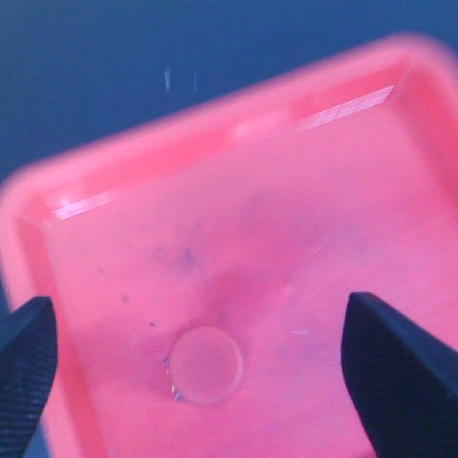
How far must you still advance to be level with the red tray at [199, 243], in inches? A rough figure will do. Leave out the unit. 8
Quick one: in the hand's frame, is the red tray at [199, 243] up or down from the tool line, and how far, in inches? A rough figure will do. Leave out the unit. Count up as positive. -3
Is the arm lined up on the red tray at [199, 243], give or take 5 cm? no
